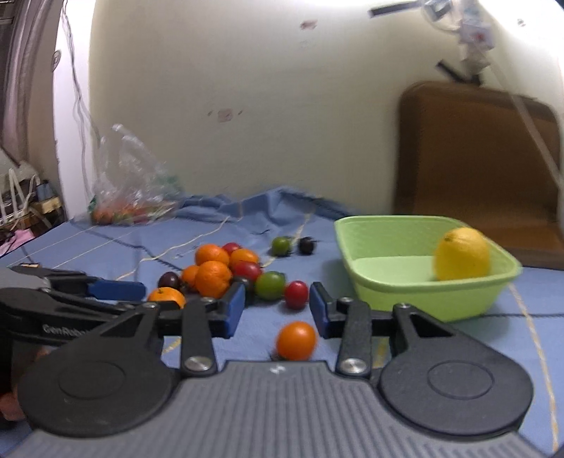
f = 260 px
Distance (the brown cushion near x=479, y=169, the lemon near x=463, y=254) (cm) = 25.4
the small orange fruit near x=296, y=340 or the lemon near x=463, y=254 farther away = lemon
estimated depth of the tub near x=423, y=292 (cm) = 16.0
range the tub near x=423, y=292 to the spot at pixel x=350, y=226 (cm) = 15.8
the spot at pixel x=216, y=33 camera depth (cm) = 44.5
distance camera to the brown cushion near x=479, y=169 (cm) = 33.6
